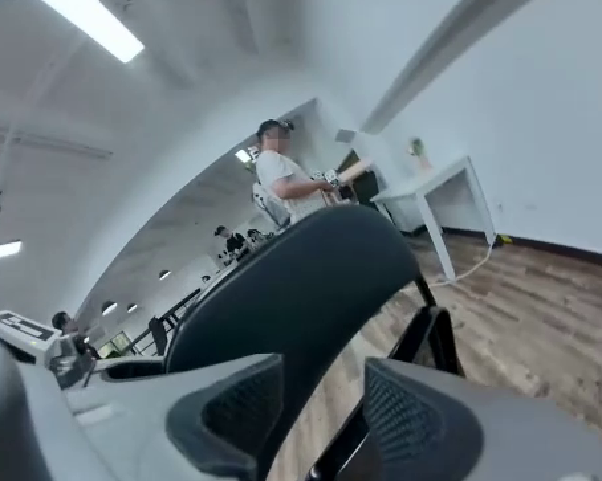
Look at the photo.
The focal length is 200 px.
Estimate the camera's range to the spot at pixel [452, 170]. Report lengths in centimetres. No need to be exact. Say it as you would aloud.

One hundred sixteen centimetres.

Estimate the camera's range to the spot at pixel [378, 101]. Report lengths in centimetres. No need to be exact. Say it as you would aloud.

One hundred fifty-five centimetres.

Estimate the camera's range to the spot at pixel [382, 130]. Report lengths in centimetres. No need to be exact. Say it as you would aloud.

Two hundred three centimetres.

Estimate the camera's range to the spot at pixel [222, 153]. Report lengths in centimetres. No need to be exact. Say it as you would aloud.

Two hundred thirty-five centimetres.

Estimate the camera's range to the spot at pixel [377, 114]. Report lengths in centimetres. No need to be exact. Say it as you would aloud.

One hundred eighty-three centimetres.

